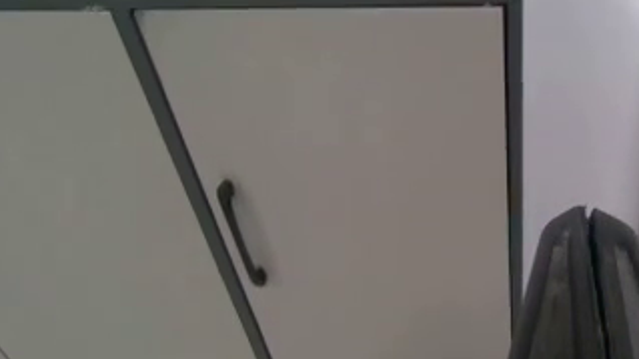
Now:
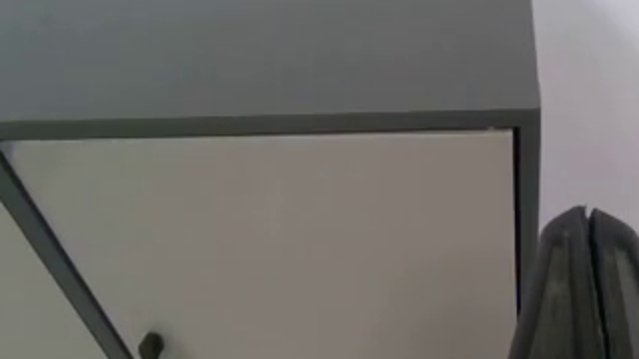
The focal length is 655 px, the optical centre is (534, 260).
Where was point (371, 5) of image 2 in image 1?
out of view
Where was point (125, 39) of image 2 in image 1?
out of view
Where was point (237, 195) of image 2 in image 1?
[301, 63]
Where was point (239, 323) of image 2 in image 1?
[294, 177]
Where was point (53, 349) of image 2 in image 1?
[150, 197]
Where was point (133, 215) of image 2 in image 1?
[223, 78]
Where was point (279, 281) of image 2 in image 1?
[328, 139]
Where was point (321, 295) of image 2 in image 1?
[359, 152]
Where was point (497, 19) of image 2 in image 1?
out of view
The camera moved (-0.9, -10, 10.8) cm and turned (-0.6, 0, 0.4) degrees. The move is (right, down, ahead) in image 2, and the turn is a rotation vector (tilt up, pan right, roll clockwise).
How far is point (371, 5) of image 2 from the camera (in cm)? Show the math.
In image 1: out of view, so can't triangulate
Depth ≈ 38.0 cm
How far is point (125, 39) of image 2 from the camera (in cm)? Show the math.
In image 1: out of view, so can't triangulate
Depth ≈ 35.3 cm
